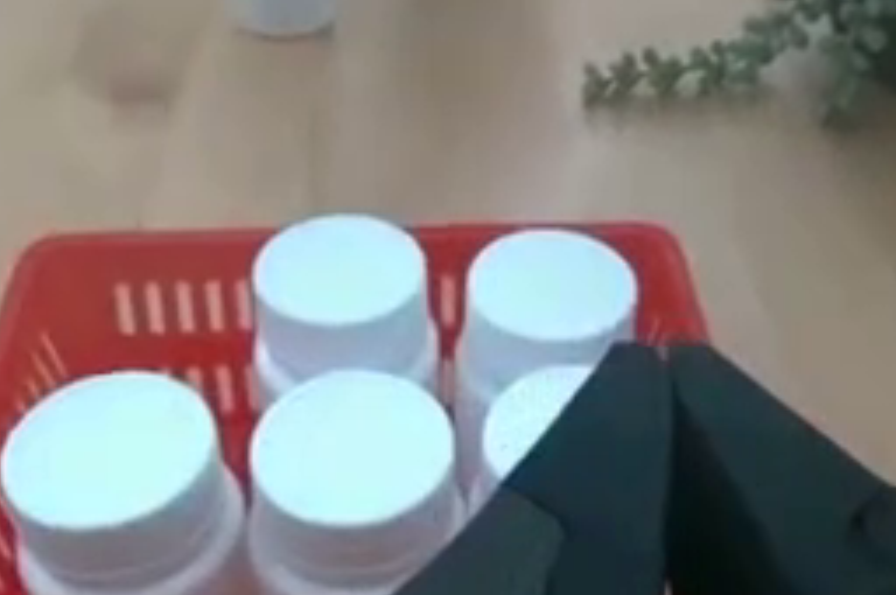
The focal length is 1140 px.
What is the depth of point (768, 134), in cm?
42.4
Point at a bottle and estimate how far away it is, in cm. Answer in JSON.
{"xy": [120, 495], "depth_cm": 19.3}
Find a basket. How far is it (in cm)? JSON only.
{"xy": [127, 302], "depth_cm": 27.1}
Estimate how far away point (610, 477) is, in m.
0.07
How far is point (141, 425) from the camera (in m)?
0.20
